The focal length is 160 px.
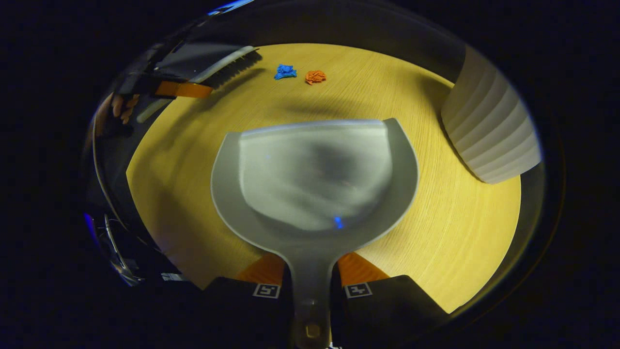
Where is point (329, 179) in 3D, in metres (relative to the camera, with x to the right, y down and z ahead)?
(0.018, 0.001, 0.150)

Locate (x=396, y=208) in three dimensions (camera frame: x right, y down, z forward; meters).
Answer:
(0.072, 0.029, 0.115)

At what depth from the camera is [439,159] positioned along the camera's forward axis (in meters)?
0.145

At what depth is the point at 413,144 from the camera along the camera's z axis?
0.511 feet

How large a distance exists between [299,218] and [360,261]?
7.4 centimetres

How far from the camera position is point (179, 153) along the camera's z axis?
202 millimetres

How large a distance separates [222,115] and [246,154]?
0.124m

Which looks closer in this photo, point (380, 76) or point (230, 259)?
point (230, 259)

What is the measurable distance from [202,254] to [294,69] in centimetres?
38.9

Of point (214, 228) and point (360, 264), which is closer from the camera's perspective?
point (360, 264)

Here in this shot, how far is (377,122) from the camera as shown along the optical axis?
15.8 cm

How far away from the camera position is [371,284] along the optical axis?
0.205 feet

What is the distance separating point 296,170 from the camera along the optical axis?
157mm

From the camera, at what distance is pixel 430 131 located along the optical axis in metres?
0.159

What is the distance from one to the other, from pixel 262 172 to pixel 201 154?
124 millimetres

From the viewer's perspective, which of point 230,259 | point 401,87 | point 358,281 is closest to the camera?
point 358,281

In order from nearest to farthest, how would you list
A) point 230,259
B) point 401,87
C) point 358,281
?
point 358,281, point 230,259, point 401,87

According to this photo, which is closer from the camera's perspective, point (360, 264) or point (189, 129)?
point (360, 264)

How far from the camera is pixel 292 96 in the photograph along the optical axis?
20.4 centimetres

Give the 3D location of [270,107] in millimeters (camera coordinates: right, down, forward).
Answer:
(-59, -118, 201)

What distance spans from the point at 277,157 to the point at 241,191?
0.192ft

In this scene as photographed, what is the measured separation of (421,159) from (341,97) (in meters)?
0.145

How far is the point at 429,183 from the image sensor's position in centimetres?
13.8
